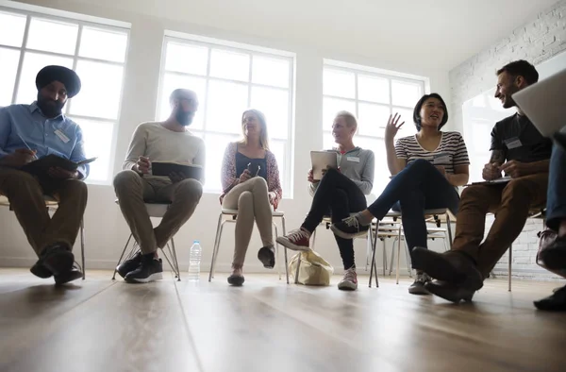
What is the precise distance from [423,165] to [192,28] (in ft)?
11.4

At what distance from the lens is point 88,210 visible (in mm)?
3514

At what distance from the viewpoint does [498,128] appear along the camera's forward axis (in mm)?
1768

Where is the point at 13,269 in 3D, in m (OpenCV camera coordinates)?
(-2.08, 0.65, 2.79)

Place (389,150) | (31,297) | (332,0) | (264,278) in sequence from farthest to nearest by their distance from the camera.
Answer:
(332,0), (264,278), (389,150), (31,297)

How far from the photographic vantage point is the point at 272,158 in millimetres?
2408

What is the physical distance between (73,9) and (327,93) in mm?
3002

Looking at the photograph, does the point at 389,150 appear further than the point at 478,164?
No

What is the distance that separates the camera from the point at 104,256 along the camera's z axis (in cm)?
347

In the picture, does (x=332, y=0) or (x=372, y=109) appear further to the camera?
(x=372, y=109)

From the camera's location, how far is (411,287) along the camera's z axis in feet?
5.06

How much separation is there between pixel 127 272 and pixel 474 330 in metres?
1.60

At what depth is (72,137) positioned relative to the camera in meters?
2.07

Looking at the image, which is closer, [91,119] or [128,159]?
[128,159]

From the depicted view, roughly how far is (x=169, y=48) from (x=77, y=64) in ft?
3.23

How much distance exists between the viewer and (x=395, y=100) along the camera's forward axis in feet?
16.4

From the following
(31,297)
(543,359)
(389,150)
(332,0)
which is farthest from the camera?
(332,0)

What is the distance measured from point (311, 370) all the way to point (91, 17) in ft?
15.0

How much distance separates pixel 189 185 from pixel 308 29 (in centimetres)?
306

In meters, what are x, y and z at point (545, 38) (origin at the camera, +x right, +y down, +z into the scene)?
(2.70, -1.52, 3.71)

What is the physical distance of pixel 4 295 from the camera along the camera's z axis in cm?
96

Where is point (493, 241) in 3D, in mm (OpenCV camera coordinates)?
(675, 177, 1157)

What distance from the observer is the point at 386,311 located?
0.88 m
